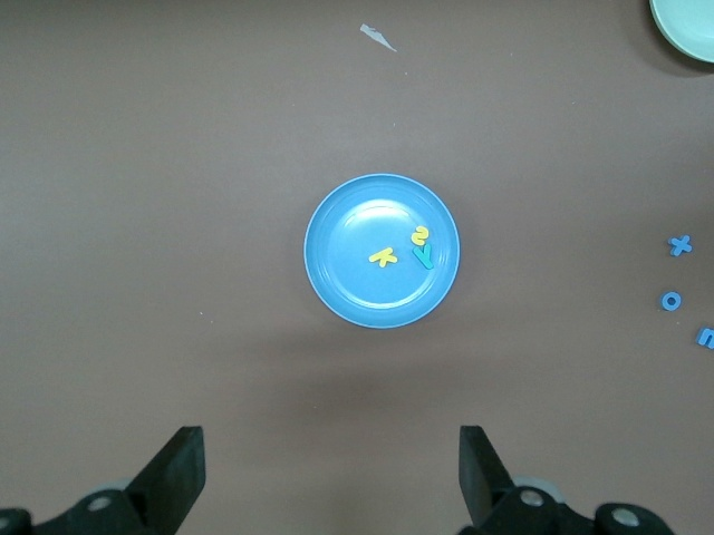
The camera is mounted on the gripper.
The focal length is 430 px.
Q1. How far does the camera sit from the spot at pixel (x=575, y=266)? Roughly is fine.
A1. about 23 inches

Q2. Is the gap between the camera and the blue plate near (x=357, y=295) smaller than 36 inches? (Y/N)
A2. Y

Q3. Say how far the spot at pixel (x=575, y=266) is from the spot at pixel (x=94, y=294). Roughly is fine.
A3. about 26 inches

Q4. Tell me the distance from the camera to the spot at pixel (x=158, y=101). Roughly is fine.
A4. about 22 inches

